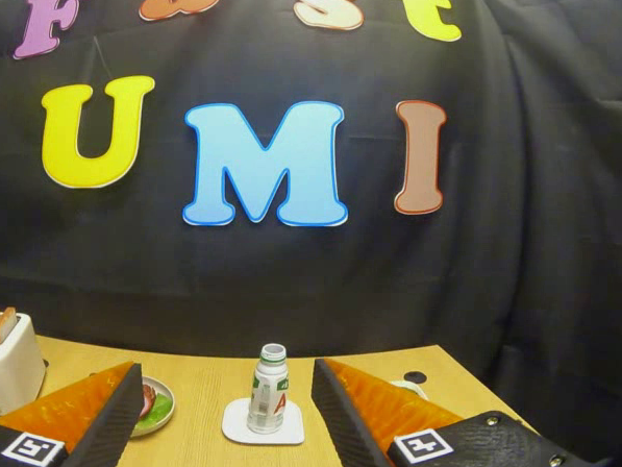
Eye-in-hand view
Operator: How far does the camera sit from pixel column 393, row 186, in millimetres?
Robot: around 733mm
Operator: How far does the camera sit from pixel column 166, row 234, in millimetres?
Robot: around 674mm
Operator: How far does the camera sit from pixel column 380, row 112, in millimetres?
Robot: around 706mm
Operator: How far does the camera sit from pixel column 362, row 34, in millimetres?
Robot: around 676mm
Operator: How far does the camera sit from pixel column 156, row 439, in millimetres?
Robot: around 424mm
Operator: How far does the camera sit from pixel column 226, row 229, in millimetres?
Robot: around 692mm
